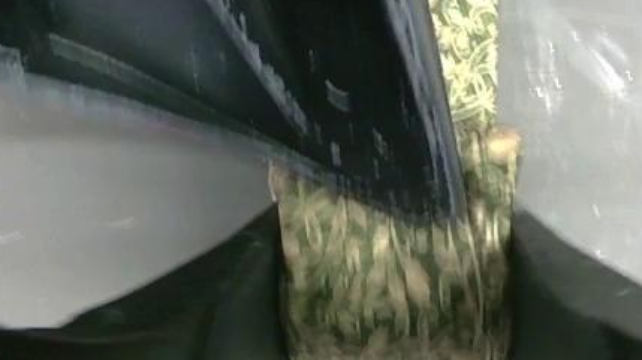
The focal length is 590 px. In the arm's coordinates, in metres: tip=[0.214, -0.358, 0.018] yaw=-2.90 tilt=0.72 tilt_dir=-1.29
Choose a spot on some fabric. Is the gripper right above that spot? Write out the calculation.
Fabric: pixel (386, 290)
Where the gripper would land: (396, 208)
Error right in the picture ≈ 0.000 m
Error up in the picture ≈ -0.006 m
Picture right, in the arm's axes = (cos(yaw), sin(yaw)) = (cos(-2.90), sin(-2.90)) = (-0.971, -0.239)
Picture up, in the arm's axes = (-sin(yaw), cos(yaw)) = (0.239, -0.971)
Move = error right · picture right + error up · picture up = 0.000 · (-0.971, -0.239) + (-0.006) · (0.239, -0.971) = (-0.001, 0.006) m
New position = tip + move = (0.214, -0.358) + (-0.001, 0.006) = (0.213, -0.352) m
Length of the move = √((-0.001)² + 0.006²) = 0.006 m
Lined up (within 0.02 m)? 0.006 < 0.02, so yes
